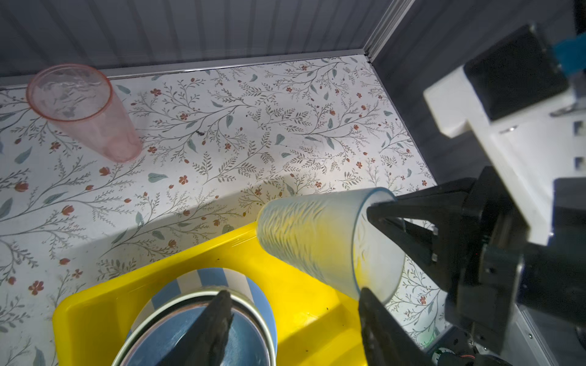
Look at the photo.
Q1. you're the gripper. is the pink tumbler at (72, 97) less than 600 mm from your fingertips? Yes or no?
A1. Yes.

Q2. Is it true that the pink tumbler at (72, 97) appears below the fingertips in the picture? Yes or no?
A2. No.

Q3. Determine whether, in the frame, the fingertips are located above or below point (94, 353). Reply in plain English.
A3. The fingertips appear above point (94, 353) in the frame.

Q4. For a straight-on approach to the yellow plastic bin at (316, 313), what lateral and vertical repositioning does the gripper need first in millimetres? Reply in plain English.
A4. Slide 45 mm right and 284 mm down.

